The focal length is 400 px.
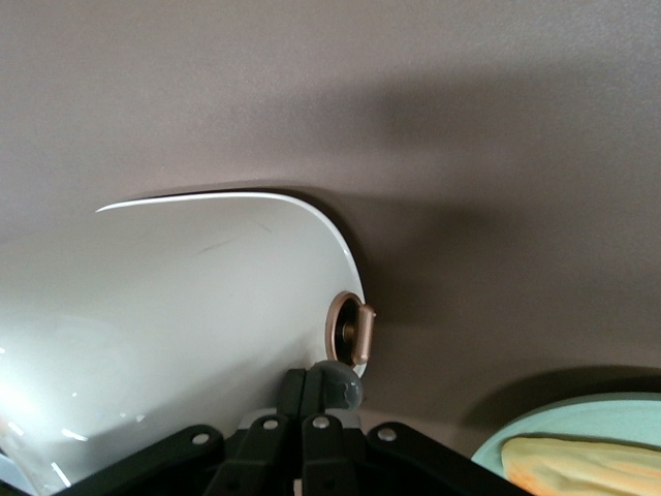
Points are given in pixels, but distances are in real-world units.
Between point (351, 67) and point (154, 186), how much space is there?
0.550ft

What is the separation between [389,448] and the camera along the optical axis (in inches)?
3.94

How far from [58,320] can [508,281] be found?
187 millimetres

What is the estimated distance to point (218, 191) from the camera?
0.841 ft

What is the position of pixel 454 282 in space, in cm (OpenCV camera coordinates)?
(6.3, 1.8, 21.0)

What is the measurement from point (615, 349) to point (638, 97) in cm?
11.4

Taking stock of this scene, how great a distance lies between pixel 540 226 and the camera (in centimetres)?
18.2

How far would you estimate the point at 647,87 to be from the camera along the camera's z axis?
148 mm

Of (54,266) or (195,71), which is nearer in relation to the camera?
(54,266)

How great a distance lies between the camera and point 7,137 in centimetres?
33.6

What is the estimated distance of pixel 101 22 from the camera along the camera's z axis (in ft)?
0.811

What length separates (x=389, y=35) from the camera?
17.9 centimetres

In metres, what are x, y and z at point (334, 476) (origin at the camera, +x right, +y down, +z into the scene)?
(0.000, 0.046, 0.080)

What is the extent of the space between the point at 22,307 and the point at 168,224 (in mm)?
74

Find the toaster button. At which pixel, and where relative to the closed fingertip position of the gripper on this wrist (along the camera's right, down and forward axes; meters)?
(365, 334), offset (0.024, -0.012, 0.037)

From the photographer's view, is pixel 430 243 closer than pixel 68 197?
Yes

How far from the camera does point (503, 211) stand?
0.186 meters

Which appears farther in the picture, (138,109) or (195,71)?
(138,109)
